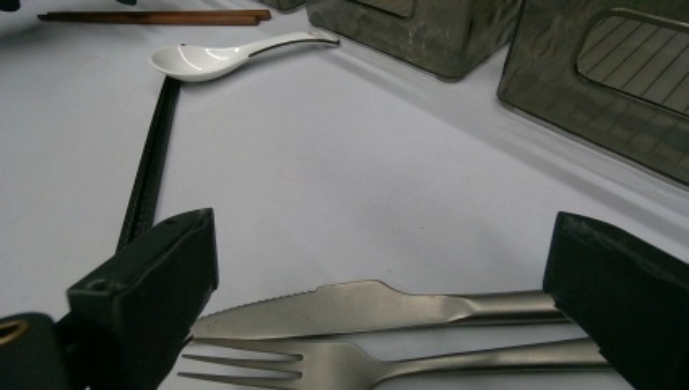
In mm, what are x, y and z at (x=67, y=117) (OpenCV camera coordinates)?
(-199, -55, 251)

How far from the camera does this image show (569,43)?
157 millimetres

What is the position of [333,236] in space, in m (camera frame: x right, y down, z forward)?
(-0.005, 0.019, 0.161)

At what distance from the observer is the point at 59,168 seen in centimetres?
21.6

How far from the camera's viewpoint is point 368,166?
0.186 m

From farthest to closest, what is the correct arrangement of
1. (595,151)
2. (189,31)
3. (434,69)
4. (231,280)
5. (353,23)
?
(189,31), (353,23), (434,69), (595,151), (231,280)

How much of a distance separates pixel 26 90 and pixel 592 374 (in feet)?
1.327

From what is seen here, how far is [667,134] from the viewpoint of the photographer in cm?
14.9

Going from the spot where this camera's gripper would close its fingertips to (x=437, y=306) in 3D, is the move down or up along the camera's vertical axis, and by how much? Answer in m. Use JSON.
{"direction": "down", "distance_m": 0.036}

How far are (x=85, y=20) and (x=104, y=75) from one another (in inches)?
5.21

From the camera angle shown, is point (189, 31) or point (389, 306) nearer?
point (389, 306)

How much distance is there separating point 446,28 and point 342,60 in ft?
0.259

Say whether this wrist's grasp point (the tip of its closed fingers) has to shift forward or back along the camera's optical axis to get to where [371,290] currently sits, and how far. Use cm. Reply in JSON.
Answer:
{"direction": "forward", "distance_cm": 3.0}

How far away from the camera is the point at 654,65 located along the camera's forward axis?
150mm

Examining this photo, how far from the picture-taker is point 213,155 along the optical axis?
0.207 meters

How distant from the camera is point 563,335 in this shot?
0.123 metres

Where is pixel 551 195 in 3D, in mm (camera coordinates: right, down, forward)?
(95, 0, 161)

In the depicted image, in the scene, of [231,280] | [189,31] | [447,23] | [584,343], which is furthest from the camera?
[189,31]

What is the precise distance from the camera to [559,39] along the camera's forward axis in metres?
0.159

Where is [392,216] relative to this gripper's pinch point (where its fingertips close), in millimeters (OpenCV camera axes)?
(13, 4, 52)

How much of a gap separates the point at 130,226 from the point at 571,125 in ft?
0.745

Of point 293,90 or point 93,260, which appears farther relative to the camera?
point 293,90

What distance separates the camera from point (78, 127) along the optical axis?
243mm

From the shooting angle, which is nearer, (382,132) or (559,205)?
(559,205)

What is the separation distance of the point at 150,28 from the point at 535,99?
338 millimetres

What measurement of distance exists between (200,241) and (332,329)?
0.073 metres

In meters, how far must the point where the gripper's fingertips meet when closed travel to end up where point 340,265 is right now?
0.046
